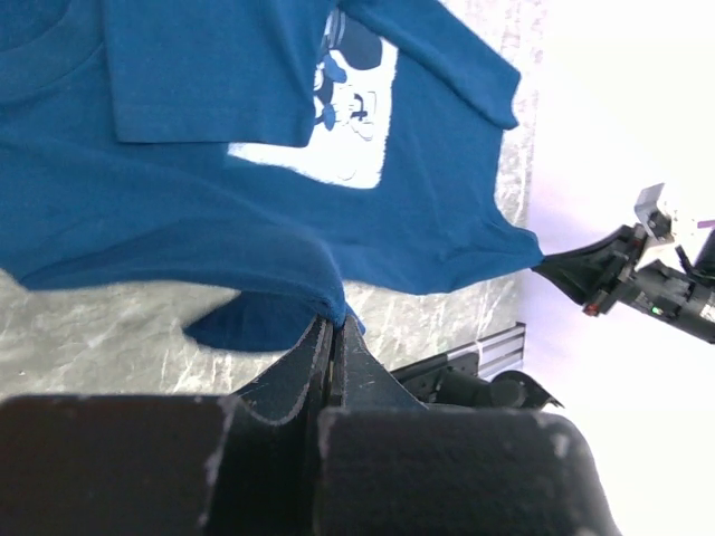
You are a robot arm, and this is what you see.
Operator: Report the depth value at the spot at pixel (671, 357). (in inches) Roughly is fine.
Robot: ~26 in.
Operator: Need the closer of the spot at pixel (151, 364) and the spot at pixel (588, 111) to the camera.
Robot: The spot at pixel (151, 364).
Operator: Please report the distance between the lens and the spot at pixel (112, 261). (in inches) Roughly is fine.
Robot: ~11 in.
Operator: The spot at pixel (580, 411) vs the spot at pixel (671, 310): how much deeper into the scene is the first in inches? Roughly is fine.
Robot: ~12 in.
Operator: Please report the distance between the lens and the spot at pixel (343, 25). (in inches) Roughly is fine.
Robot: ~16 in.
